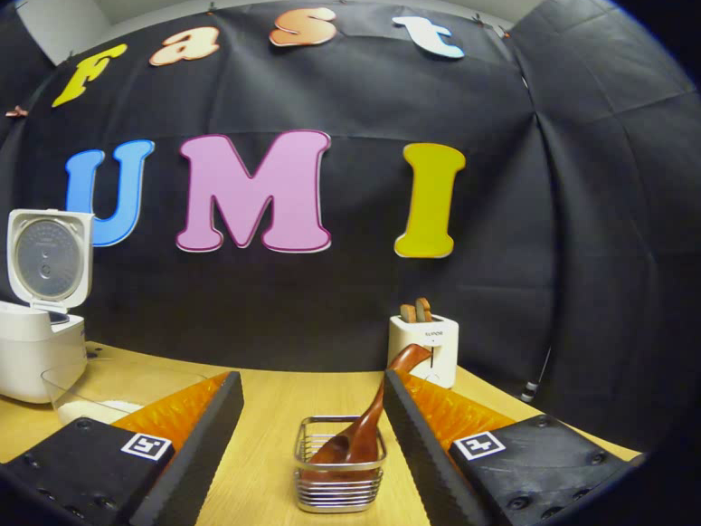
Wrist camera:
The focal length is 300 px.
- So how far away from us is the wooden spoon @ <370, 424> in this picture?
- About 22.4 centimeters
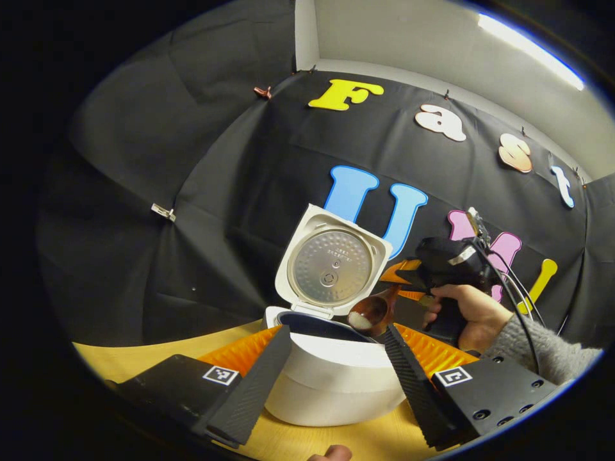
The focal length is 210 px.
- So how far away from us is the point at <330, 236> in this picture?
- About 44.9 centimeters
